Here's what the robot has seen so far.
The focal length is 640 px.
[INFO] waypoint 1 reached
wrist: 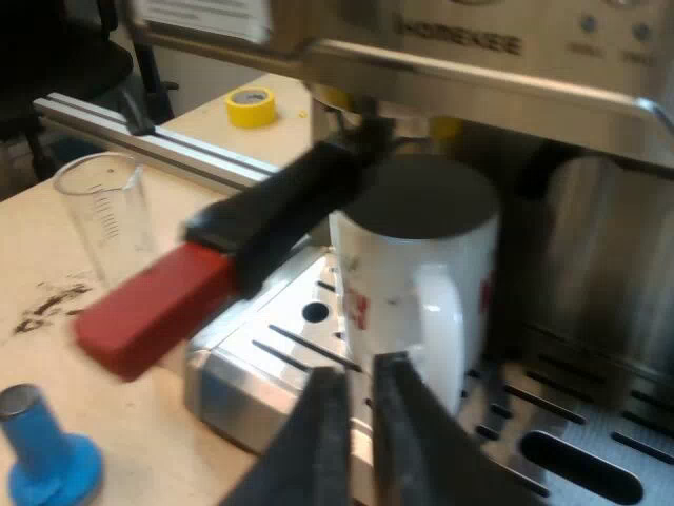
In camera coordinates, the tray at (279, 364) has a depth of 35.7 cm.
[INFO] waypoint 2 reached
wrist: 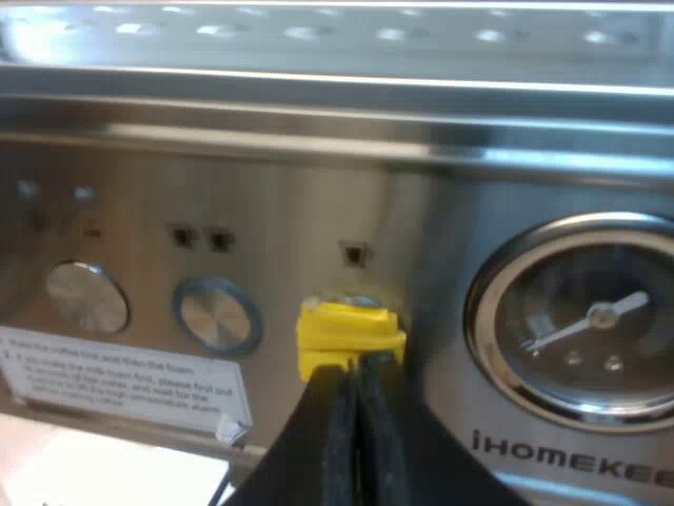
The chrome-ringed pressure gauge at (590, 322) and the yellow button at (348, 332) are 4.4 cm apart.
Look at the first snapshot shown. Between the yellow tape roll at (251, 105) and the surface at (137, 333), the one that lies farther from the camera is the yellow tape roll at (251, 105).
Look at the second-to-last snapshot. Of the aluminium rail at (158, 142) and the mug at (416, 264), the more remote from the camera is the aluminium rail.
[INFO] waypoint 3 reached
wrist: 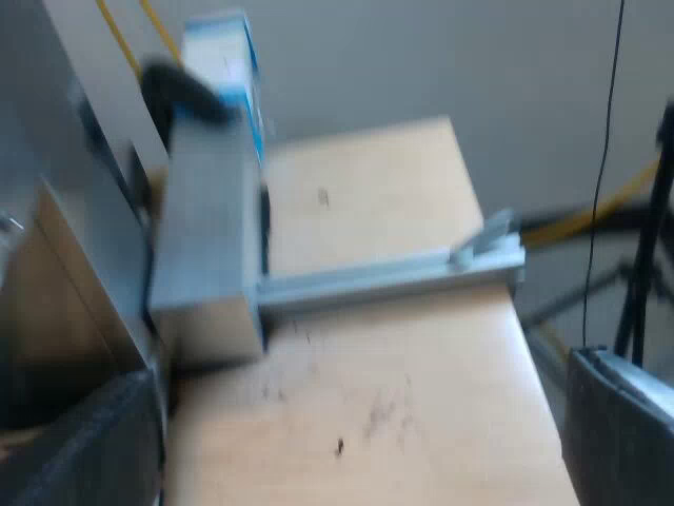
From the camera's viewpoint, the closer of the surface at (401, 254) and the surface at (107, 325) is the surface at (107, 325).
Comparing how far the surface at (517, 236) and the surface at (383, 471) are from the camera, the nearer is the surface at (383, 471).
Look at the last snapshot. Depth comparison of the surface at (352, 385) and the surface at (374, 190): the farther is the surface at (374, 190).
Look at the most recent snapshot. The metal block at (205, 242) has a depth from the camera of 55.5 cm.
